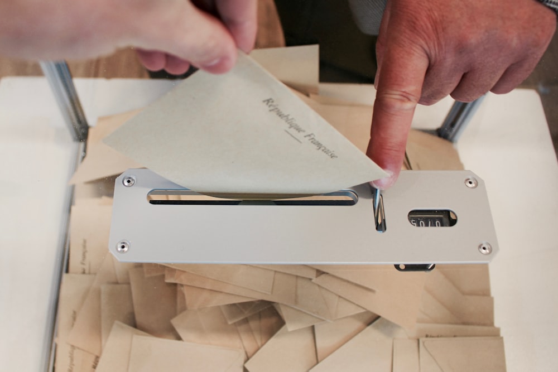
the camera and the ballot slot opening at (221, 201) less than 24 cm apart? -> no
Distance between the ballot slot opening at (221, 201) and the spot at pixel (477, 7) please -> 233 mm
